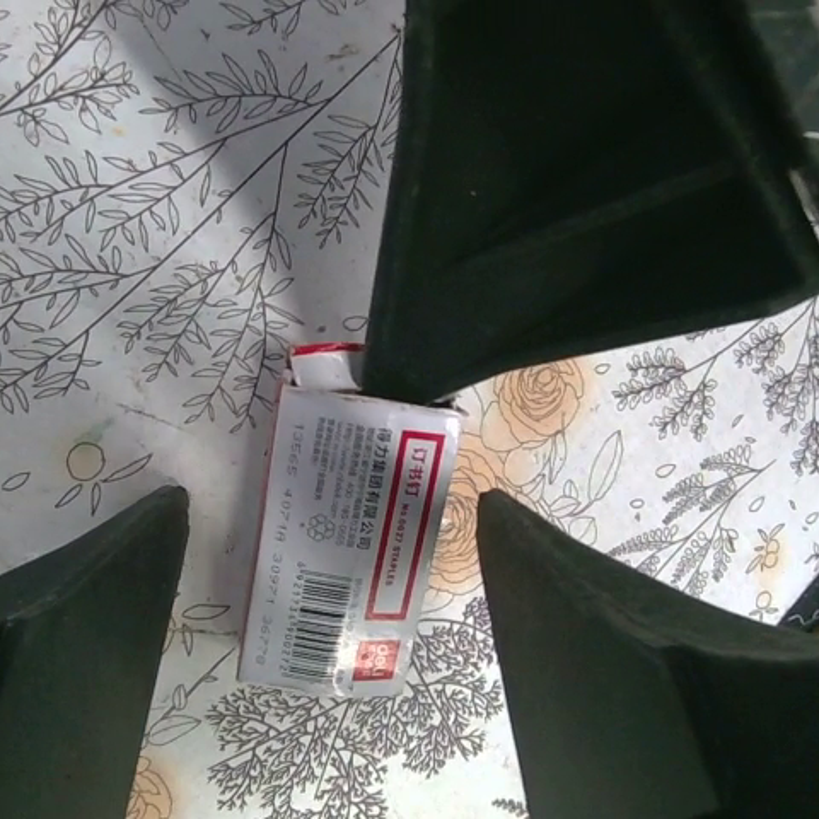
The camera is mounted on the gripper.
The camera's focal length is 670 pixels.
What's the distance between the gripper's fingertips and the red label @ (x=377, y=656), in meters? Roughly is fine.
0.03
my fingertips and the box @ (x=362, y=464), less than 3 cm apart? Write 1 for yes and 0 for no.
1
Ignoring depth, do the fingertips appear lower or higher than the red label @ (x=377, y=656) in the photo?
higher
